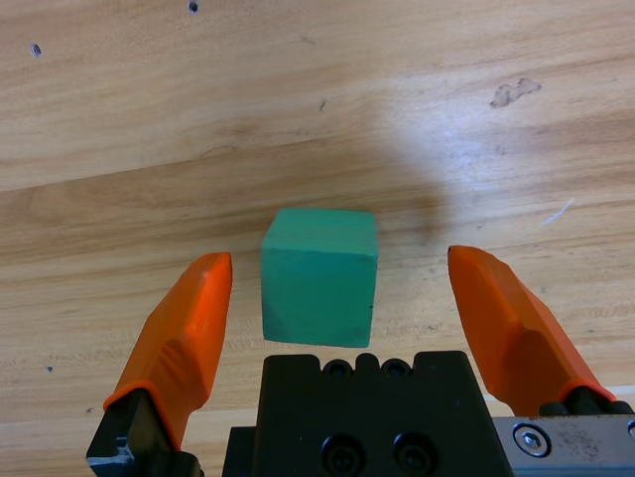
The point at column 445, row 92 is how far from the green cube at column 320, row 276? A rough figure will do. Don't use digits. eighty-three millimetres
Which one is farther, camera-wise: the green cube at column 320, row 276 or the point at column 379, row 306? the point at column 379, row 306
For this image, is the point at column 497, row 44 less than 200 millimetres away from the camera? Write 1 for yes and 0 for no. 1
Tell me the distance between the camera and the point at column 420, row 243. A rough figure will do. Don't use digits. one hundred seventy millimetres
Say which is more distant from the camera: the point at column 594, row 395 or the point at column 114, row 152. the point at column 114, row 152
Give the depth of the point at column 445, row 92 relative to the camera. A rough figure will do. Don't use digits. one hundred forty-five millimetres
What's the range from the camera to the point at column 567, row 283? A rough figure will do. Don't use digits. one hundred seventy-two millimetres
